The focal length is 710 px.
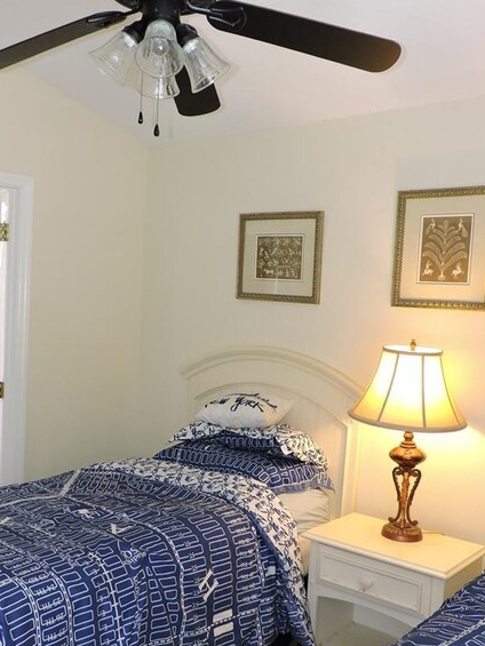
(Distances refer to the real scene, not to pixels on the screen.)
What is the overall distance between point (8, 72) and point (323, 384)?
2.13 meters

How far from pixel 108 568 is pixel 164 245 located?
7.50ft

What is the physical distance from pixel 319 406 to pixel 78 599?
5.37 feet

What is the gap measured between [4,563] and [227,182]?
2340 millimetres

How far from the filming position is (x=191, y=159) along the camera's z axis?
3.92 m

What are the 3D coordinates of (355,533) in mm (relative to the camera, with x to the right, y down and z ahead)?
(446, 835, 2800)

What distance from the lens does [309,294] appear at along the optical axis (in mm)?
3425

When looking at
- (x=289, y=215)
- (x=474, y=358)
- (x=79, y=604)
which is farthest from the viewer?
(x=289, y=215)

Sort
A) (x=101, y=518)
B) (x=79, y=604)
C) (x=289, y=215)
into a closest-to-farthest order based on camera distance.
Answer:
(x=79, y=604) → (x=101, y=518) → (x=289, y=215)

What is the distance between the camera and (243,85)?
3.25 m

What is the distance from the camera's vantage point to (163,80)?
1.84 metres

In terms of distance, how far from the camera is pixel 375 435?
316 cm

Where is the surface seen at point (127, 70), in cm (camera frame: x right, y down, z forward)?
(-29, -63, 179)

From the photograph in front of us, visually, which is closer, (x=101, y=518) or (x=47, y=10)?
(x=101, y=518)

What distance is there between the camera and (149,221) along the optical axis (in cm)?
414

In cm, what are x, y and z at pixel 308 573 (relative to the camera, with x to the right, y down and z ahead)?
(27, 101, 283)

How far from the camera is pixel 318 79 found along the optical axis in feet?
10.1

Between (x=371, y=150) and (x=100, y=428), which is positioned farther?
(x=100, y=428)

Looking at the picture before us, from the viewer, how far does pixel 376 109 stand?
3.18m

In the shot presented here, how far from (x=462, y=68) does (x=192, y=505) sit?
193 centimetres

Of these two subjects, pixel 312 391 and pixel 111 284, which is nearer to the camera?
pixel 312 391

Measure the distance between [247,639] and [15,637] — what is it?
3.18 feet

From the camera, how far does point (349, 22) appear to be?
2603mm
